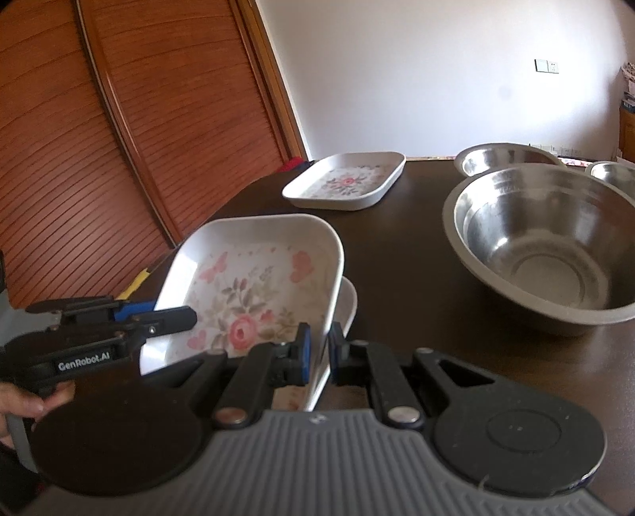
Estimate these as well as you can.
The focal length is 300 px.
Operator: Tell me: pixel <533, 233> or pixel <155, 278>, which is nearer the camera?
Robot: Pixel <533, 233>
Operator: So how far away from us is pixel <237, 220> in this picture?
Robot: 20 cm
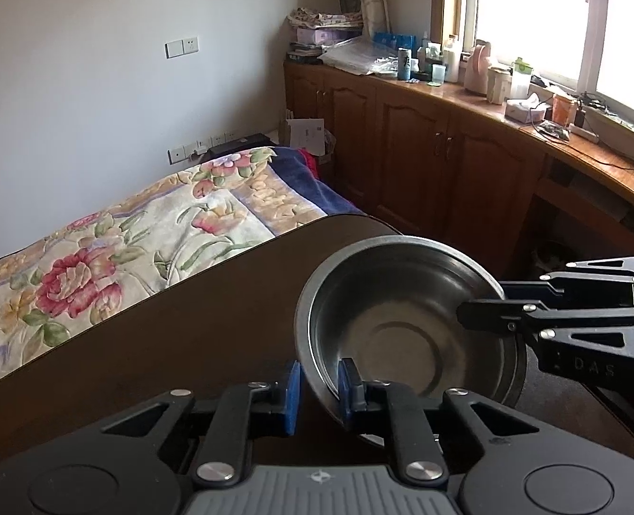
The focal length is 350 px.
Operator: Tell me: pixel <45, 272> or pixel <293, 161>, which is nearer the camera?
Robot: Pixel <45, 272>
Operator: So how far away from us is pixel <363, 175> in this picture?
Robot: 163 cm
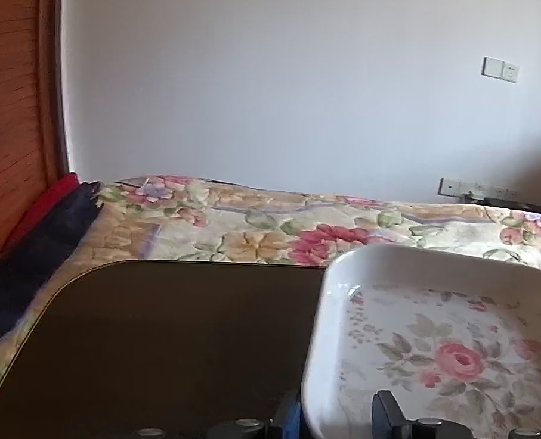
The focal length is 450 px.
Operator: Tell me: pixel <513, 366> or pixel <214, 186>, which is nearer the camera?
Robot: Pixel <513, 366>
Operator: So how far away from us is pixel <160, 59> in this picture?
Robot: 178 cm
